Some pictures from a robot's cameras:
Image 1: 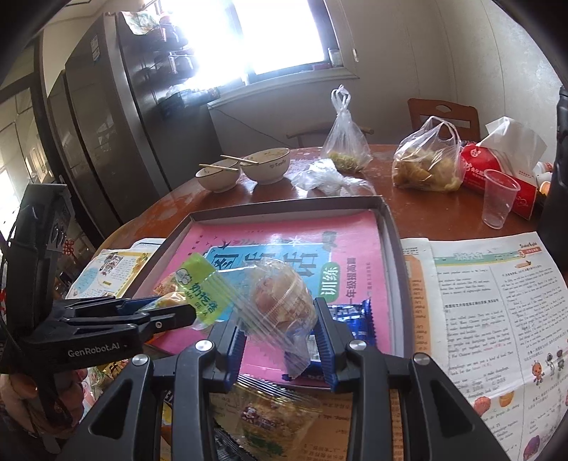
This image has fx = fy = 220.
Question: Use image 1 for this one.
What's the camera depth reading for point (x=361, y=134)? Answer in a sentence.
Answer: By my estimate, point (x=361, y=134) is 37.5 cm from the camera.

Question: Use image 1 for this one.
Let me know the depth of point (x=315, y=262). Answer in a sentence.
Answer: The depth of point (x=315, y=262) is 23.4 cm.

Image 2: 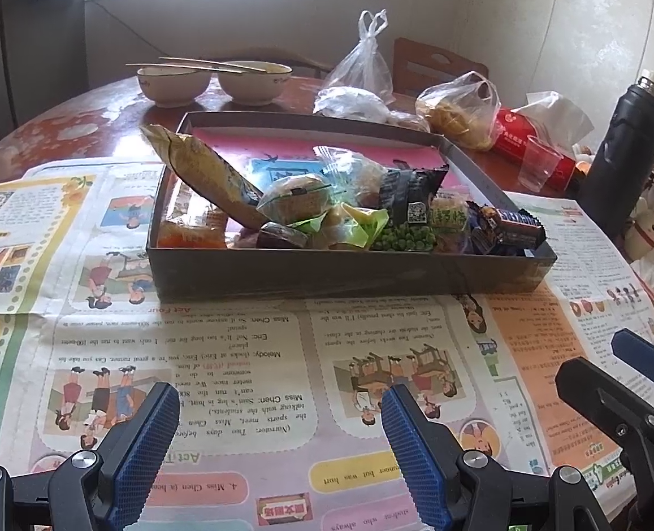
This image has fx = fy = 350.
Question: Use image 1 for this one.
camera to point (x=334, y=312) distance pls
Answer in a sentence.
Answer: The z-distance from the camera to point (x=334, y=312) is 15.6 cm.

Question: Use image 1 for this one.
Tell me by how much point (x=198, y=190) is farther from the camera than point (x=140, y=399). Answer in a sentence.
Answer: Relative to point (x=140, y=399), point (x=198, y=190) is further back by 51.7 cm.

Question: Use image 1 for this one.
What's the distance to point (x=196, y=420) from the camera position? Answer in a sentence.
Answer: The distance from the camera to point (x=196, y=420) comes out to 4.3 cm.

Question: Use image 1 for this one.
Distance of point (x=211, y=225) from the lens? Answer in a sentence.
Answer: The range from the camera to point (x=211, y=225) is 34.3 cm.

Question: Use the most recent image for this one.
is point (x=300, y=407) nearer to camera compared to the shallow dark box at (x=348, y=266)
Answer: yes

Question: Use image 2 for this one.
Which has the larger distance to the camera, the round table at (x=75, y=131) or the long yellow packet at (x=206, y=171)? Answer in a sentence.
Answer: Between the round table at (x=75, y=131) and the long yellow packet at (x=206, y=171), the object deeper in the scene is the round table.

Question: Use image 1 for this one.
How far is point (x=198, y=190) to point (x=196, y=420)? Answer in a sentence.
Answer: From point (x=198, y=190) to point (x=196, y=420) it is 59.7 cm.

